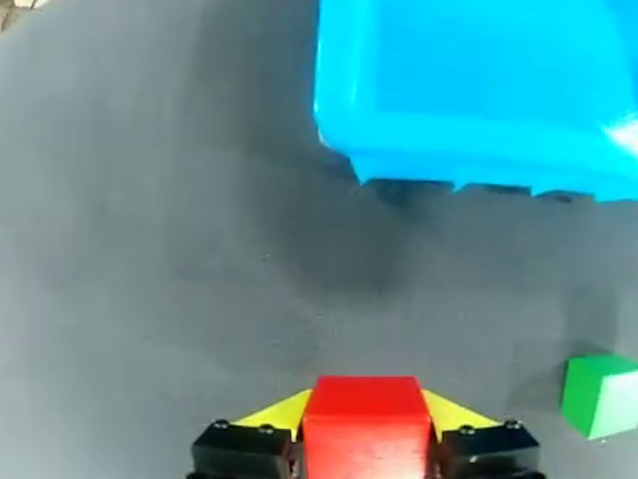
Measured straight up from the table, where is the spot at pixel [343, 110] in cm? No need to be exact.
It's 7 cm up.
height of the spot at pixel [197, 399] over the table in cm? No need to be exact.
It's 0 cm up.
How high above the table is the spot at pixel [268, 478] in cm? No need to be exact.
It's 7 cm up.
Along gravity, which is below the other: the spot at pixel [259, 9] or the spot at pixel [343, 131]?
The spot at pixel [259, 9] is lower.
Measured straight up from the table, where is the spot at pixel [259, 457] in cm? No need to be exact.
It's 7 cm up.
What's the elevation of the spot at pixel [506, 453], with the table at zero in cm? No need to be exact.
It's 7 cm up.
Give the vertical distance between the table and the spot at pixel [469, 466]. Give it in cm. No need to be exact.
Its height is 7 cm.
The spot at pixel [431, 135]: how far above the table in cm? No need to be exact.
Its height is 7 cm.
